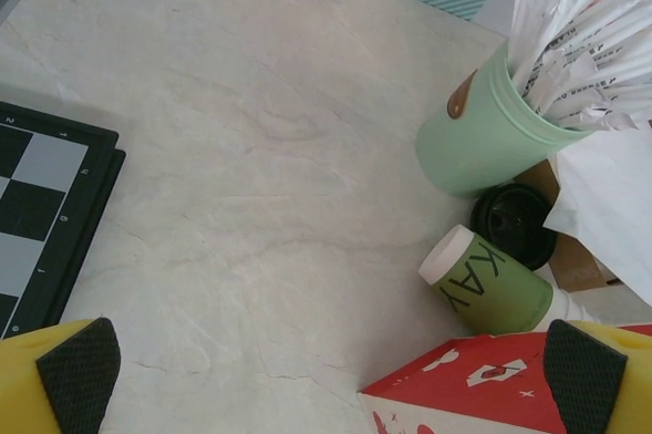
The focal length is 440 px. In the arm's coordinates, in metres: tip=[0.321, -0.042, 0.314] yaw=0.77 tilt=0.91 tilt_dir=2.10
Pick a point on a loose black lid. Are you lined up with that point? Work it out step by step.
Loose black lid: at (513, 226)
Spot straight below the gripper: (222, 366)
Offset right in the image: about 0.282 m
Offset up in the image: about 0.133 m
Image right, in the arm's axes = (cos(yaw), sin(yaw)) = (cos(0.77), sin(0.77)) = (0.718, 0.696)
Image up, in the arm's axes = (-sin(yaw), cos(yaw)) = (-0.696, 0.718)
Move = offset right * image right + offset up * image up = 0.282 * (0.718, 0.696) + 0.133 * (-0.696, 0.718) = (0.110, 0.292) m
Goal = tip + move = (0.321, -0.042) + (0.110, 0.292) = (0.431, 0.250) m
Length of the move = sqrt(0.110^2 + 0.292^2) = 0.312 m
Lined up (within 0.02 m)? 0.312 >= 0.02, so no
